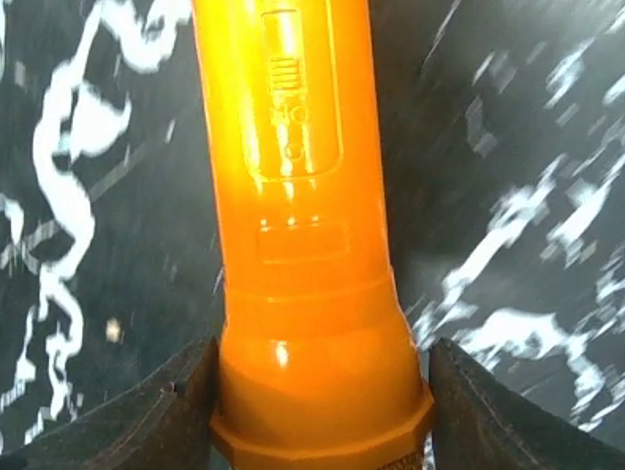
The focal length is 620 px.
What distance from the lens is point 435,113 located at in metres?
0.160

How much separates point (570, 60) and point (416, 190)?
0.049 meters

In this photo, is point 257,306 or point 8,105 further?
point 8,105

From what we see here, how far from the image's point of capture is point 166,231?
18.7cm

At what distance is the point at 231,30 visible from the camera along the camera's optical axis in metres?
0.106

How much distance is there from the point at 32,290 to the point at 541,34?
0.558ft

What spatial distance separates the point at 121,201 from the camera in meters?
0.186

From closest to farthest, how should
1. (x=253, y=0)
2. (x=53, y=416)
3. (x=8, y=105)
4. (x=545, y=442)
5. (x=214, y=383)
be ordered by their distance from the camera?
1. (x=545, y=442)
2. (x=253, y=0)
3. (x=214, y=383)
4. (x=8, y=105)
5. (x=53, y=416)

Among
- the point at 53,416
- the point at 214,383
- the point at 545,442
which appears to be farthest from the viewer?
the point at 53,416

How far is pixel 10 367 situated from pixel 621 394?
0.674 ft

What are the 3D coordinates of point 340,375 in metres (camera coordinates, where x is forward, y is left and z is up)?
(0.108, -0.005, -0.025)

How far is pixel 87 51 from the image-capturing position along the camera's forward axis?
169 millimetres

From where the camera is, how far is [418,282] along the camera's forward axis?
0.180m

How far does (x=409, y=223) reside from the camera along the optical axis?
174 mm

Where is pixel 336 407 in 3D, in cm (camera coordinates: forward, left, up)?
(10.8, -0.4, -3.0)

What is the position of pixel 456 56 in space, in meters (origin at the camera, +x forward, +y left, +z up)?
(0.154, -0.035, 0.044)

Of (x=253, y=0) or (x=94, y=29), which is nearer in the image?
(x=253, y=0)

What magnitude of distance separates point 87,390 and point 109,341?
0.025 m

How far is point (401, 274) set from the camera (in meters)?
0.180

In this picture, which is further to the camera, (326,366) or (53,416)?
(53,416)

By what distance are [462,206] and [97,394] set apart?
14.3 cm

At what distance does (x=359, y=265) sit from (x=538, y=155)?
0.073 metres

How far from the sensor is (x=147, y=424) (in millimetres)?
91
